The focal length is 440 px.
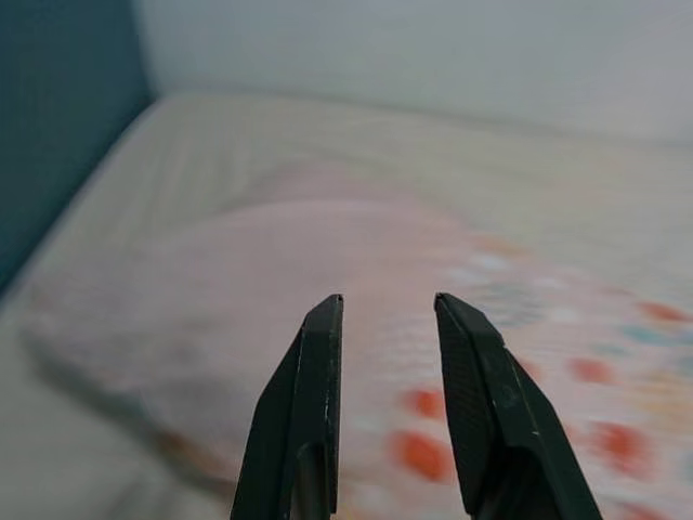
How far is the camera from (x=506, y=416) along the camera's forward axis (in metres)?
0.071

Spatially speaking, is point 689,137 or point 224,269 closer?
point 224,269

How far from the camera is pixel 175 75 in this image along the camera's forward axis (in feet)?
2.913

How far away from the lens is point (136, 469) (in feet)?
1.235

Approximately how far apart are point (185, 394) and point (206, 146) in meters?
0.571

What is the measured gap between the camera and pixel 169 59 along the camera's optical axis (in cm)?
86.9

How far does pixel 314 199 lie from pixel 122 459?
11.36 inches

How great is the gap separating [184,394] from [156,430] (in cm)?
4.1

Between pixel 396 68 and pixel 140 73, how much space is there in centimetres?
50.1

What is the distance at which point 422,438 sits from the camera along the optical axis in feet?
0.881

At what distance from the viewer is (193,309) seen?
0.339 m

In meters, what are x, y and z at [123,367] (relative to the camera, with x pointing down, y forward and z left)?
(0.086, 0.331, 0.170)

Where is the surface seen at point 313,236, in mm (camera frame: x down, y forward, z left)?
(-16, 381, 29)

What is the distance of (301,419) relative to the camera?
7.2 centimetres

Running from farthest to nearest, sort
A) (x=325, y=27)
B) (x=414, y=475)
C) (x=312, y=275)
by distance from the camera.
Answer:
(x=325, y=27)
(x=312, y=275)
(x=414, y=475)

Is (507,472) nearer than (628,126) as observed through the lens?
Yes

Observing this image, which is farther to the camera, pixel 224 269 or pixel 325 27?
pixel 325 27

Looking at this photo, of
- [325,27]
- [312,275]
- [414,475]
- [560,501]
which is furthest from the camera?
[325,27]

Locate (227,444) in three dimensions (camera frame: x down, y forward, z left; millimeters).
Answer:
(129, 296, 81)

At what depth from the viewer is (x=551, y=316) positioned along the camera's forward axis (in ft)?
1.115

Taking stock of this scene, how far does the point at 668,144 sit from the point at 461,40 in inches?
20.13

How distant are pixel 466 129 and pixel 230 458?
787 mm

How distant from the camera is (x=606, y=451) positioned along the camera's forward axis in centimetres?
26.9
